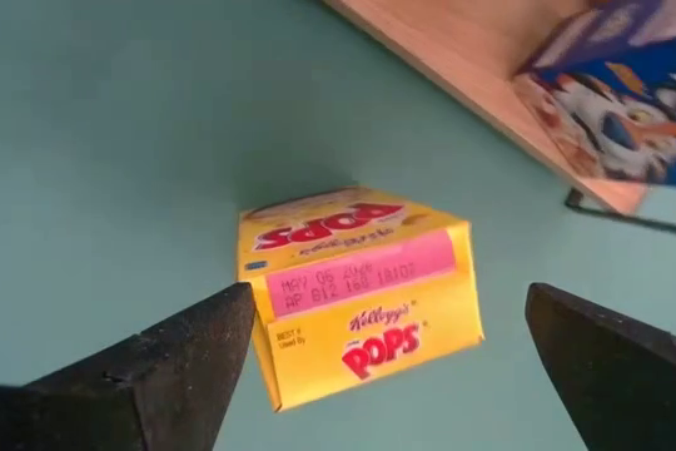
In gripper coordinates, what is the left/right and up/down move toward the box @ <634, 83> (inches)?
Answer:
Move 3.5 in to the right and 2.2 in up.
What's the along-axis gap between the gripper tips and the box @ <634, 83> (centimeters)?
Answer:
Roughly 5.5 cm ahead of the tips.
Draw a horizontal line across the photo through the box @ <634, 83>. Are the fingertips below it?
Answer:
Yes.
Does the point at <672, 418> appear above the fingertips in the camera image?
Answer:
No.
